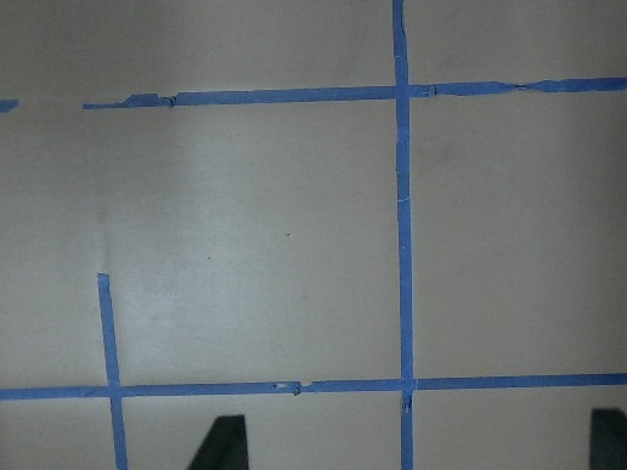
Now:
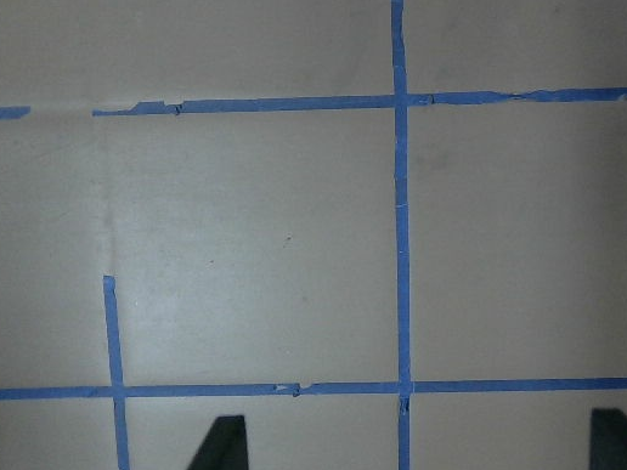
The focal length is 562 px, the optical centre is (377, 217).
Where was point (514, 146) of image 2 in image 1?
[519, 138]
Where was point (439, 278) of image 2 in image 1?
[442, 274]
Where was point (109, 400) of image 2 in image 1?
[106, 400]
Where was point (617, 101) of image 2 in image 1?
[625, 91]
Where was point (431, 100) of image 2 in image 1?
[434, 91]
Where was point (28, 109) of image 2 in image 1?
[16, 103]
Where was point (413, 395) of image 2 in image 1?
[416, 392]
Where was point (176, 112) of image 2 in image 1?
[170, 104]
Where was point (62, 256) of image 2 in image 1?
[55, 254]
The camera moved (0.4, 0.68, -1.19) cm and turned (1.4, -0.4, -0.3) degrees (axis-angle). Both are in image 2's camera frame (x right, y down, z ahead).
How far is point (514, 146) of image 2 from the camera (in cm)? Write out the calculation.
In image 1: (519, 138)
Lens distortion: small
With the camera's turn undone = (519, 138) rotated by (-1.4, 0.4, 0.3) degrees = (523, 153)
Parallax in x = 523 - 514 = 9 px, too small to triangulate
Depth ~ 45.5 cm
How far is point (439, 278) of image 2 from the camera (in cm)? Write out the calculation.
In image 1: (442, 274)
Lens distortion: small
With the camera's turn undone = (442, 274) rotated by (-1.4, 0.4, 0.3) degrees = (446, 288)
Parallax in y = 288 - 278 = 10 px
Pixels from centre = 288 - 217 = 71 px
Depth = (focal length * move down - pixels from centre * move ahead) / parallax = (562 * 0.68 - 71 * (-1.19)) / 10 = (382.16 - (-84.49)) / 10 = 466.65 / 10 = 46.7 cm
